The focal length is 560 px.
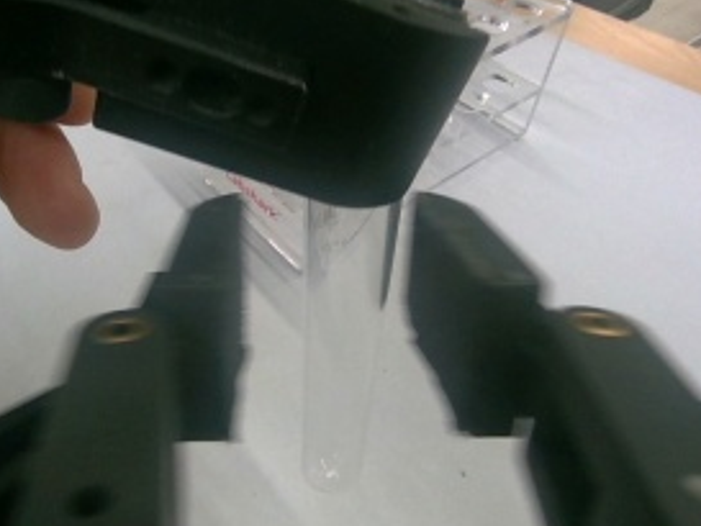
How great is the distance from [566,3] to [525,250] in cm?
11.3

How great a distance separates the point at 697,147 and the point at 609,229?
9.1 centimetres

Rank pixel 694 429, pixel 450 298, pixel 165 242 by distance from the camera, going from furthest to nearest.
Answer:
pixel 165 242, pixel 450 298, pixel 694 429

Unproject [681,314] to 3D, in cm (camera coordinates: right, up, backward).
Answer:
(13.1, -2.0, -23.9)

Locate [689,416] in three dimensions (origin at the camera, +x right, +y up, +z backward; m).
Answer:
(0.033, -0.015, -0.059)

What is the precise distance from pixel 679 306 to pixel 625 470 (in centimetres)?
21.5

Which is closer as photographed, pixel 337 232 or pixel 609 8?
pixel 337 232

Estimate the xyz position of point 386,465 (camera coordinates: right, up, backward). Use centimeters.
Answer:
(1.1, -6.6, -18.7)

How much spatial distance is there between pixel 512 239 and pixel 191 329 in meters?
0.21

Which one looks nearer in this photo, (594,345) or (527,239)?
(594,345)

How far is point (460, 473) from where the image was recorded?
18.8cm

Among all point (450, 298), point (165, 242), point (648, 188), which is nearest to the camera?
point (450, 298)

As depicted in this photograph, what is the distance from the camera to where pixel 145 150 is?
0.28 meters

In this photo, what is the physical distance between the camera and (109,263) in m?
0.23

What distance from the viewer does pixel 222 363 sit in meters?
0.07

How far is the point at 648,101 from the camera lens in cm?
34.1

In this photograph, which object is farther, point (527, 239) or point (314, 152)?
point (527, 239)

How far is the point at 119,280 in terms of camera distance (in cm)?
22.6

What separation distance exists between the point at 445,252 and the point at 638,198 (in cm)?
23.5

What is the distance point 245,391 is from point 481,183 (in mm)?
157

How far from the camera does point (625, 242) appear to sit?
0.862 ft

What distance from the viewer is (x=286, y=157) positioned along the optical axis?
2.55 inches

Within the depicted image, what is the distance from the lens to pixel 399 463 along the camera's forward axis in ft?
0.62
